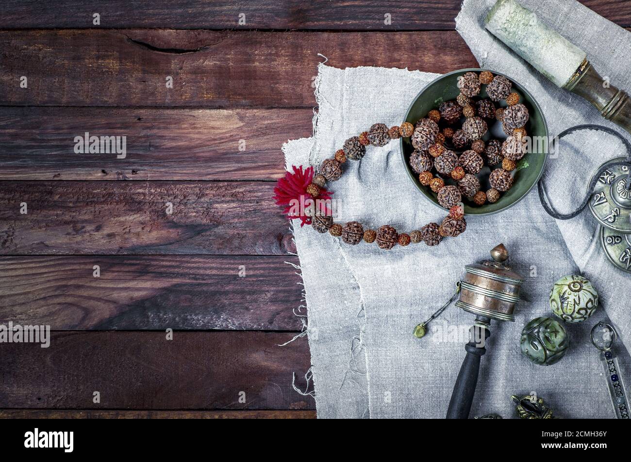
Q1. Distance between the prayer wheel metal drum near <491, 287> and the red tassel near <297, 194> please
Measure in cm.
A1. 17.8 centimeters

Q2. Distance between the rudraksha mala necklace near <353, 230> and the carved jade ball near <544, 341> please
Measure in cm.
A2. 18.0 centimeters

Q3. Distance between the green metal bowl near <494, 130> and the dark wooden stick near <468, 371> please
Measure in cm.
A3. 20.6 centimeters

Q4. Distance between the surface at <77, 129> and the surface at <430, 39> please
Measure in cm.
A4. 32.5 centimeters

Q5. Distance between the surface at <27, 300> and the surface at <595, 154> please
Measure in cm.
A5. 51.3 centimeters

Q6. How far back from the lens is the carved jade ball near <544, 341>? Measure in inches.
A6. 21.1 inches

